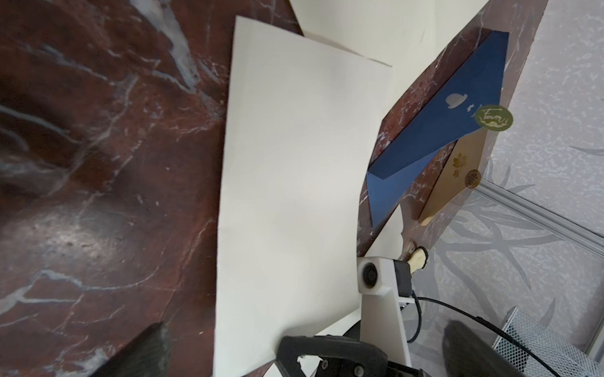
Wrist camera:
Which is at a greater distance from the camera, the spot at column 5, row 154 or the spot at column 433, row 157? spot at column 433, row 157
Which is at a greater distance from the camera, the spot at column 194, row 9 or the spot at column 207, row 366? spot at column 207, row 366
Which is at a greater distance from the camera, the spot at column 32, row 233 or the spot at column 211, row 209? spot at column 211, row 209
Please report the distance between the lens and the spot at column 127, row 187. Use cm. 10.9
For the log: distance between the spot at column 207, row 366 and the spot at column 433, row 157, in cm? 33.3
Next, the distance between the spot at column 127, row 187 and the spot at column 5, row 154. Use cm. 3.5
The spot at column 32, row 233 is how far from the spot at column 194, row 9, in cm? 9.0
